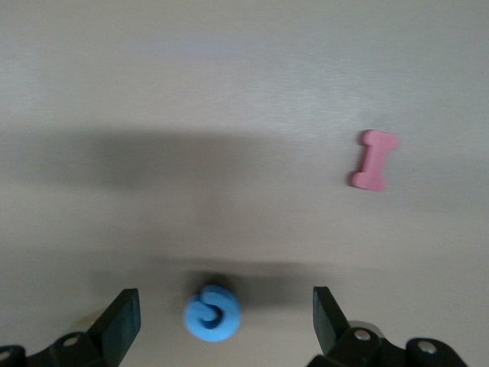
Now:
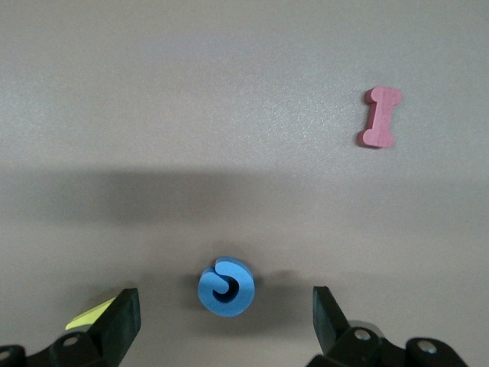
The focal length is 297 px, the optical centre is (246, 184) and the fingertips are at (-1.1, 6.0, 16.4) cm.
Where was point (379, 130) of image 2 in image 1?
[371, 173]
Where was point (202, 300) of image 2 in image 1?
[189, 326]
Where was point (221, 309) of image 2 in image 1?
[208, 334]
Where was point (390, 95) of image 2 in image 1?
[386, 140]
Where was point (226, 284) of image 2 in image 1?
[212, 313]
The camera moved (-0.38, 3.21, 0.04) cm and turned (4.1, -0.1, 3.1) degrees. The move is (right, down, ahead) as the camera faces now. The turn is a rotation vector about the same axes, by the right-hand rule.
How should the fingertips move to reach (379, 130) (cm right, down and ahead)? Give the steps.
Same point in image 1: (371, 173)
Lens distortion: small
Without the rotation = (371, 173) rotated by (-4.1, 0.1, -3.1) degrees = (371, 187)
Disparity in y = 187 - 130 = 57 px
Pixels from centre = 187 - 184 = 3 px
Depth = (focal length * move down - pixels from centre * move ahead) / disparity = (297 * 3.21 - 3 * 0.04) / 57 = (953.37 - 0.12) / 57 = 953.25 / 57 = 16.7 cm
Right of the camera = (x - centre x) * depth / focal length = (379 - 246) * 16.7 / 297 = 7.5 cm
Down from the camera = (y - centre y) * depth / focal length = (130 - 184) * 16.7 / 297 = -3.0 cm
Offset = (right, down, depth) - fingertips = (7.5, -3.0, 16.7) - (-1.1, 6.0, 16.4) = (8.6, -9.0, 0.3) cm
Between the fingers? no
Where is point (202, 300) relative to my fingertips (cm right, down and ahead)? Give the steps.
Same point in image 1: (189, 326)
Lens distortion: small
Without the rotation = (189, 326) rotated by (-4.1, 0.1, -3.1) degrees = (196, 356)
Disparity in y = 356 - 300 = 56 px
Pixels from centre = 356 - 184 = 172 px
Depth = (focal length * move down - pixels from centre * move ahead) / disparity = (297 * 3.21 - 172 * 0.04) / 56 = (953.37 - 6.88) / 56 = 946.49 / 56 = 16.9 cm
Right of the camera = (x - centre x) * depth / focal length = (202 - 246) * 16.9 / 297 = -2.5 cm
Down from the camera = (y - centre y) * depth / focal length = (300 - 184) * 16.9 / 297 = 6.6 cm
Offset = (right, down, depth) - fingertips = (-2.5, 6.6, 16.9) - (-1.1, 6.0, 16.4) = (-1.4, 0.6, 0.5) cm
Between the fingers? yes
